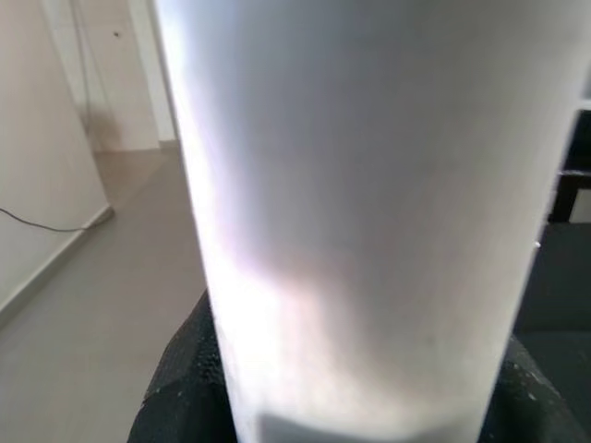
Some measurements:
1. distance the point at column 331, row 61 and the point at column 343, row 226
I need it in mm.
21 mm
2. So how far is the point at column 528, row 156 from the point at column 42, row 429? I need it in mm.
1027 mm
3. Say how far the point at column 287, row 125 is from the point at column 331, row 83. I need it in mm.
8 mm
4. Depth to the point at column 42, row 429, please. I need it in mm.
776 mm
